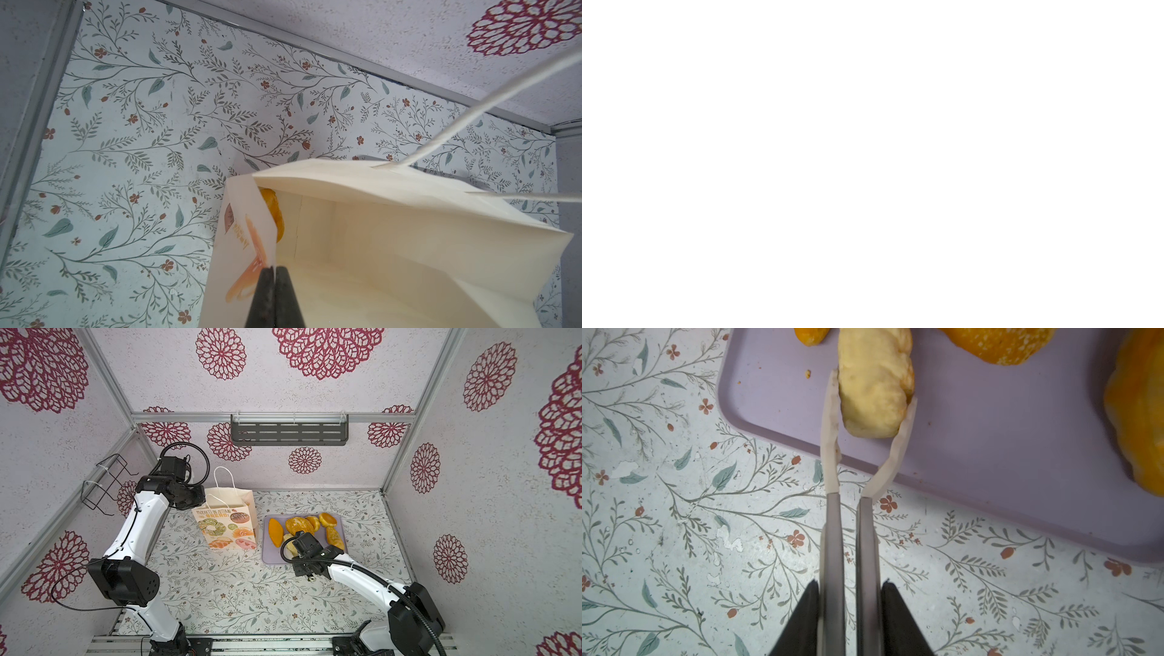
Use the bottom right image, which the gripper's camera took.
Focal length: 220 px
Operator: What's the distance to the pale loaf at <874, 367> from the camera position, in inches? Just the number.
Robot: 5
Operator: Relative to my gripper, is the pale loaf at <874, 367> on the left or the right?
Robot: right
